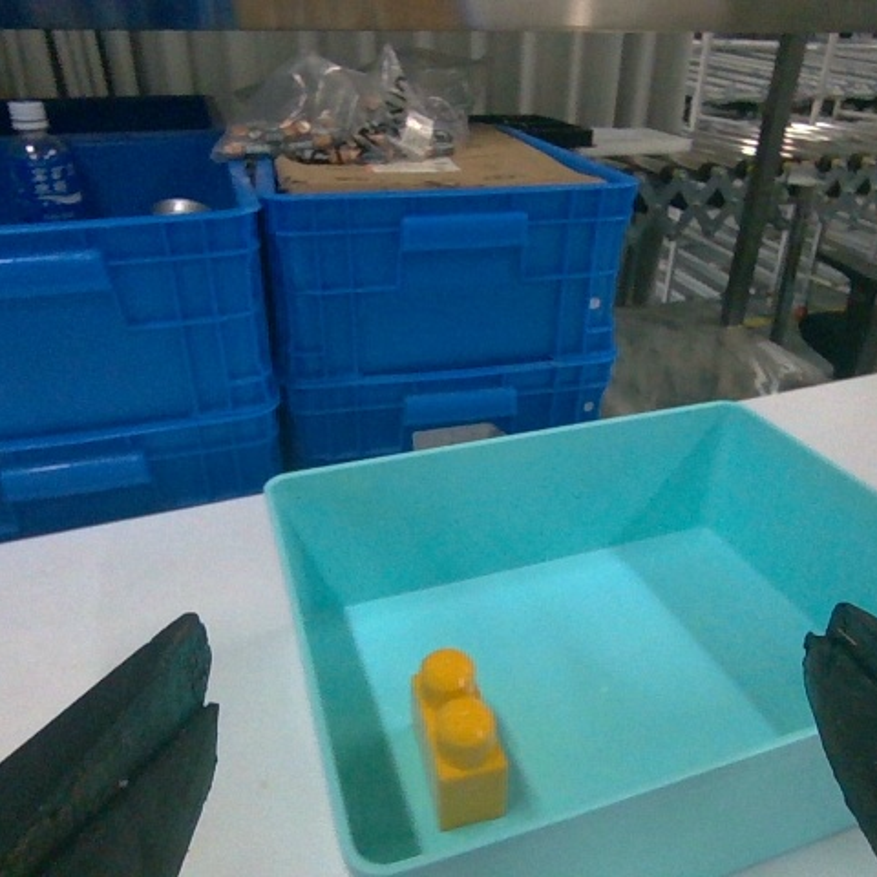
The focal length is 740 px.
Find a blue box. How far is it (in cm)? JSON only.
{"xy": [450, 278], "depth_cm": 62.5}
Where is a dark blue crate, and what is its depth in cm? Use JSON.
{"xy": [360, 419], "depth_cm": 66.4}
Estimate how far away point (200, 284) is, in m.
0.535
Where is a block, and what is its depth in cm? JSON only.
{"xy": [455, 722], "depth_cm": 31.2}
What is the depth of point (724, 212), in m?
1.730
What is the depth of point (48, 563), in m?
0.505
